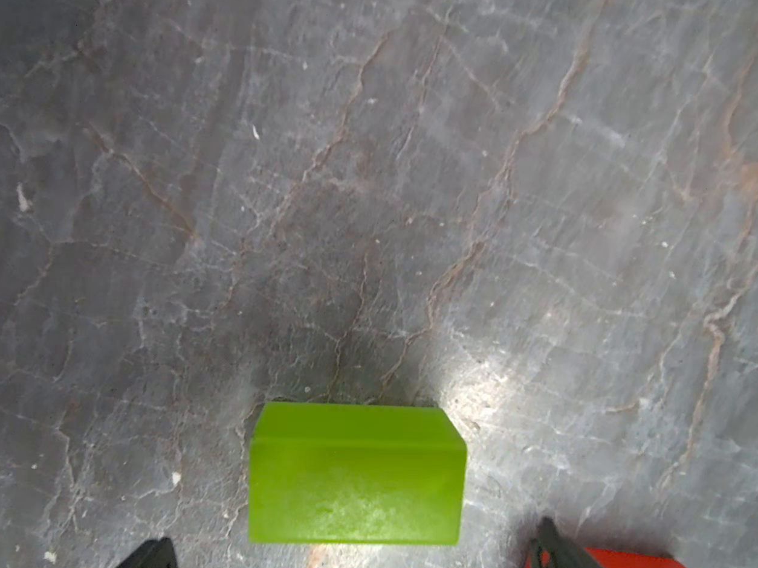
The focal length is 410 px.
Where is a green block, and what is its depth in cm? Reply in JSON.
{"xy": [355, 471], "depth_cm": 11.1}
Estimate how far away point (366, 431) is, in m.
0.12
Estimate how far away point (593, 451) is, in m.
0.15
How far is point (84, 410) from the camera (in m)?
0.13
